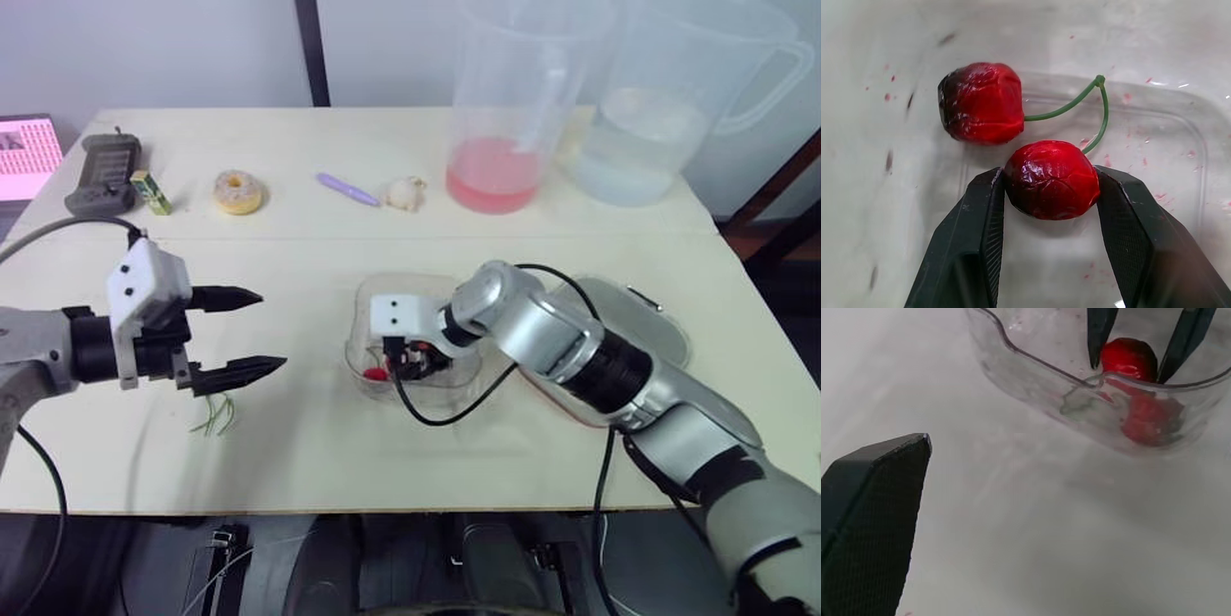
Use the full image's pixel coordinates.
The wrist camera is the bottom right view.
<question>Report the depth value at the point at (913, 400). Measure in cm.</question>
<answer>26.7 cm.</answer>
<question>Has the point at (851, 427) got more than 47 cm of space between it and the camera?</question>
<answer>No.</answer>
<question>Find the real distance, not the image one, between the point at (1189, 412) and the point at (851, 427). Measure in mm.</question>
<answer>186 mm.</answer>
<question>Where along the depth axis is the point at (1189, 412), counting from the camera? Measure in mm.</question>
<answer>209 mm.</answer>
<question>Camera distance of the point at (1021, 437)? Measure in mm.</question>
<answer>250 mm.</answer>
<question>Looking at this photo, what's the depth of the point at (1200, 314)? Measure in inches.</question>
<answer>8.3 in.</answer>
